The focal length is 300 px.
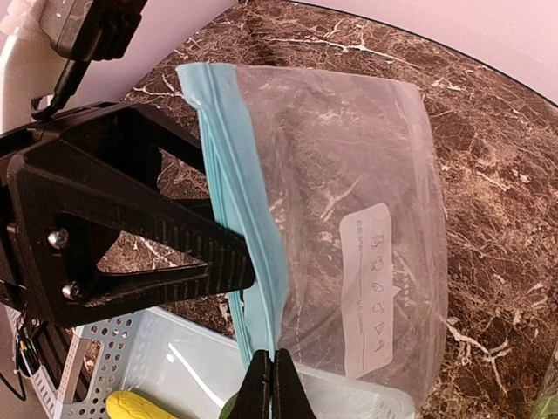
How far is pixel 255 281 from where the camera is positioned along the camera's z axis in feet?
0.310

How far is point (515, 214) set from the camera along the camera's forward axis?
0.255 meters

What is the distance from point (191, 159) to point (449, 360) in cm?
27.6

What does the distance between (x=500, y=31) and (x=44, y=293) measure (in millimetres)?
558

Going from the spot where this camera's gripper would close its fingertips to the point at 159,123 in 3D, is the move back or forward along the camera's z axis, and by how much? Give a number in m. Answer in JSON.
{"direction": "forward", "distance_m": 0.033}

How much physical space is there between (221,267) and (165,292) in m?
0.022

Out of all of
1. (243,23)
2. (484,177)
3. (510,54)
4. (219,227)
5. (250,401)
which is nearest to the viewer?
(250,401)

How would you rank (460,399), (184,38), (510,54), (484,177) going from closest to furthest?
(460,399) → (484,177) → (510,54) → (184,38)

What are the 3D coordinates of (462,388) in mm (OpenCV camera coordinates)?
(180, 166, 205)

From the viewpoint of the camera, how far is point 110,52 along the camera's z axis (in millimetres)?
95

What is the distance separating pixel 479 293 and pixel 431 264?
61 millimetres

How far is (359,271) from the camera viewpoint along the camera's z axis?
0.283m

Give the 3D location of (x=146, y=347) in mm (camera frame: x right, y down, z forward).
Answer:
(-141, 156, 295)

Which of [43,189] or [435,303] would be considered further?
[435,303]

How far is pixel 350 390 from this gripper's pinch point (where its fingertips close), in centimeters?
19.1

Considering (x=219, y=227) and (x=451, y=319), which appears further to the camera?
(x=451, y=319)

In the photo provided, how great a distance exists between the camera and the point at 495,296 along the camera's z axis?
23.1 centimetres

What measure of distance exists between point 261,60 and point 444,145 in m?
0.313

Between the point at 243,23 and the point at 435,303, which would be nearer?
the point at 435,303

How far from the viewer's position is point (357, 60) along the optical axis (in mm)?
402

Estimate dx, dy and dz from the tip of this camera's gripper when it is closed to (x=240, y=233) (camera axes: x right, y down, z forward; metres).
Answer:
(-0.010, -0.045, -0.003)

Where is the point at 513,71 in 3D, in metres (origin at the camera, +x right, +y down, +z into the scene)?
(0.384, -0.220, 0.328)

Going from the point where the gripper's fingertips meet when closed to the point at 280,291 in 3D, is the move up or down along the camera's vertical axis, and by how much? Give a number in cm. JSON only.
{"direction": "up", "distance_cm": 2.6}

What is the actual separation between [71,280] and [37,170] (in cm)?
4.1

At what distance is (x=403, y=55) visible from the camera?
0.386 meters

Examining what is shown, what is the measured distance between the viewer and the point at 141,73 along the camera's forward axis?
1.822 feet

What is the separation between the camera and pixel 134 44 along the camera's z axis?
508 mm
